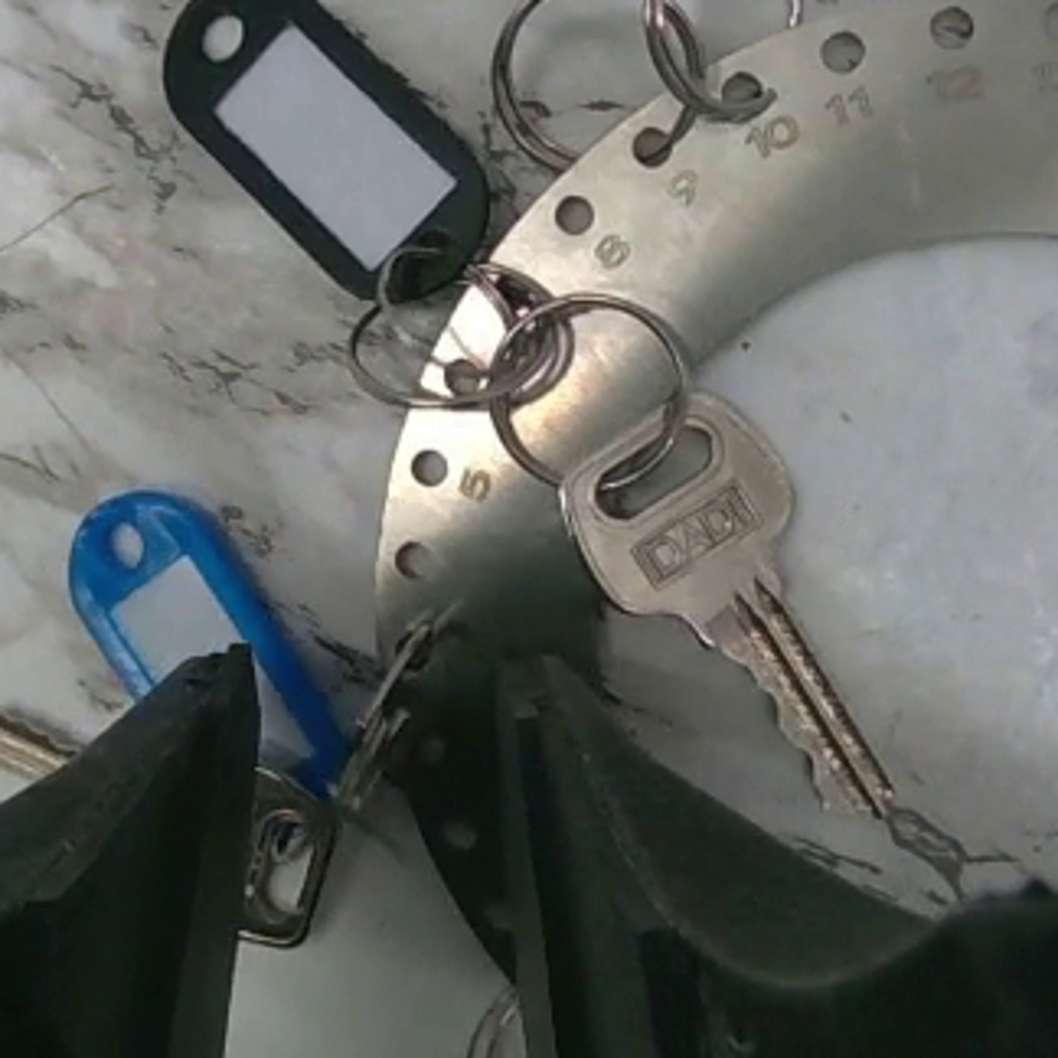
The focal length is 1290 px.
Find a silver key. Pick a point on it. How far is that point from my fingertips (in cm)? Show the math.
Where the fingertips would meet: at (371, 687), depth ≈ 14.9 cm
Silver key: at (690, 556), depth ≈ 15.1 cm
Ahead = object depth − fingertip depth = 15.1 − 14.9 = 0.2 cm
Right of the fingertips ≈ 3.8 cm
Down from the fingertips ≈ -1.5 cm
Distance = √(ahead² + right² + down²) = √(0.2² + 3.8² + (-1.5)²) = 4.1 cm
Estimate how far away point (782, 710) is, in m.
0.151
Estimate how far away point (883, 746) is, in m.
0.148
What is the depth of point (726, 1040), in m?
0.045
